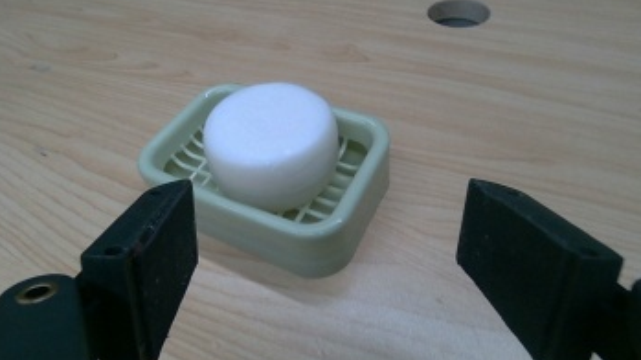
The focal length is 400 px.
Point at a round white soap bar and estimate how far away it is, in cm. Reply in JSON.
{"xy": [270, 127], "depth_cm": 18.3}
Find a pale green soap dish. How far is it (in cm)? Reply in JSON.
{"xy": [305, 239], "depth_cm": 17.0}
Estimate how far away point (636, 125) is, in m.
0.23
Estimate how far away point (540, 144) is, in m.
0.23
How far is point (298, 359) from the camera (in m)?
0.17
